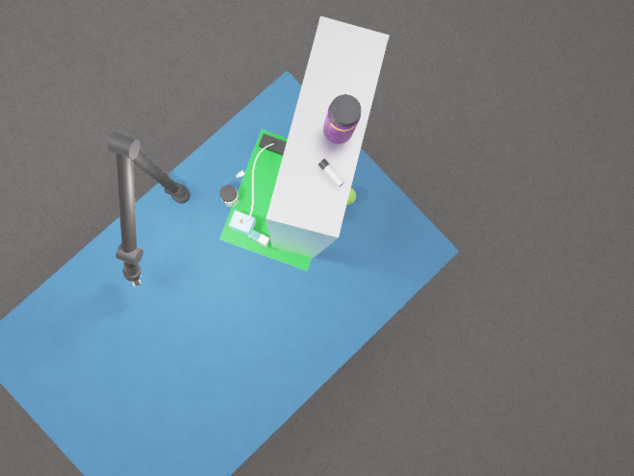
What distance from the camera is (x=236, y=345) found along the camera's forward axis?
1.453 metres

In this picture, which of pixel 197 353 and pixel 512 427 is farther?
pixel 512 427

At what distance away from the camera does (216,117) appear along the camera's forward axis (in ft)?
8.138

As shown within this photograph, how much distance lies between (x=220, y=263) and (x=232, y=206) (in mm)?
227

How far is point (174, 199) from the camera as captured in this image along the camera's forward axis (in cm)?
146.4

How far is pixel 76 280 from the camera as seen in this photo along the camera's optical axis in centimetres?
142.4

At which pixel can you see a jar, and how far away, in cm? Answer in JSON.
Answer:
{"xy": [229, 195], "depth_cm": 142.5}

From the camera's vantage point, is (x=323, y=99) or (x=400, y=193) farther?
(x=400, y=193)

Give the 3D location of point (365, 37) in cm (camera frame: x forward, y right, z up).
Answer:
(94.8, 11.3, 47.8)

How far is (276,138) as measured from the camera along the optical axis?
5.044 feet

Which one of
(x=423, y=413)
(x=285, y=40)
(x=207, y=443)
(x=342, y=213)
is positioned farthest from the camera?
(x=285, y=40)

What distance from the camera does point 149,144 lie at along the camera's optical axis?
2.417m

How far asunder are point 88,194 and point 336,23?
80.41 inches

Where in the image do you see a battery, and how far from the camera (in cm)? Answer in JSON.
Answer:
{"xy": [331, 172], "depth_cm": 87.8}

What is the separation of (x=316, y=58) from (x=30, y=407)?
1.554m

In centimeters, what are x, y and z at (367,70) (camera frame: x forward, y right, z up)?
(93.8, 11.7, 39.5)

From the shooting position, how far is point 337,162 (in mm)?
903

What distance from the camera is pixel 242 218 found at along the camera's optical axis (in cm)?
142.1

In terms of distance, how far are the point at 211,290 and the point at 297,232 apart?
26.28 inches
